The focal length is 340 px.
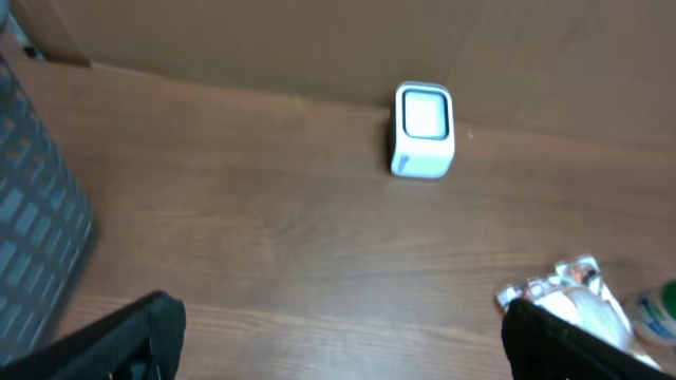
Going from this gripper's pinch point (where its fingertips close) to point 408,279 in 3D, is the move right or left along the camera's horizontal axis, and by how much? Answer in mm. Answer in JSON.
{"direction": "right", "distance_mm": 91}

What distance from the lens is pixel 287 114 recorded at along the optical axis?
586 mm

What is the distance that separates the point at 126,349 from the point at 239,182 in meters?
0.44

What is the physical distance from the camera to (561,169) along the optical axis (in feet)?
1.96

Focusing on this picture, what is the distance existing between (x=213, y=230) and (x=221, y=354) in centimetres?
15.3

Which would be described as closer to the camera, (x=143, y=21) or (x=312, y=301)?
(x=312, y=301)

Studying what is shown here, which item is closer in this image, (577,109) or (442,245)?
(442,245)

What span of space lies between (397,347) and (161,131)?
1.515 ft

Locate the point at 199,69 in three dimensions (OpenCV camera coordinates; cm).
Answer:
(-25.1, -21.8, 61.0)

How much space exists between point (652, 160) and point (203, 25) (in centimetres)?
83.8

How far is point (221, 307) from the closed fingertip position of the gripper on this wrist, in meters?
0.35

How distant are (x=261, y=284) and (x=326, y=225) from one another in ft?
0.39

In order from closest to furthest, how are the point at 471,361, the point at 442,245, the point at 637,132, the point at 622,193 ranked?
the point at 471,361
the point at 442,245
the point at 622,193
the point at 637,132

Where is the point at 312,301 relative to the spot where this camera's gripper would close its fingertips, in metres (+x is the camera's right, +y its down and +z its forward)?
(-0.033, 0.101, 0.322)

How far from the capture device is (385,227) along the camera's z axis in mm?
488

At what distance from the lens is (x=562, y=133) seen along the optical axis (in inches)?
25.61

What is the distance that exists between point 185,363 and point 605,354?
0.40 metres

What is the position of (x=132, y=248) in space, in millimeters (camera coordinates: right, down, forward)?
(-258, 72, 424)

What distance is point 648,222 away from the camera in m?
0.56

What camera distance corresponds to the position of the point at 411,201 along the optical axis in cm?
51.9

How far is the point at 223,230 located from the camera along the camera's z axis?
17.84 inches

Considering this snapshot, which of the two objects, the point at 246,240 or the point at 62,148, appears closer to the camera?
the point at 246,240

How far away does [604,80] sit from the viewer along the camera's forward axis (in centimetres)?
55.0

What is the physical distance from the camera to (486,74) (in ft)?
1.84

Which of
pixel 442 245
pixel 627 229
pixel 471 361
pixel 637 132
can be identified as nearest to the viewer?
pixel 471 361

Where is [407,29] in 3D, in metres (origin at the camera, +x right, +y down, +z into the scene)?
(0.101, -0.242, 0.511)

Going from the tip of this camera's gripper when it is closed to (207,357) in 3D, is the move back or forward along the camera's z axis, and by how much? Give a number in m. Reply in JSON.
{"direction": "forward", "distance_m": 0.274}
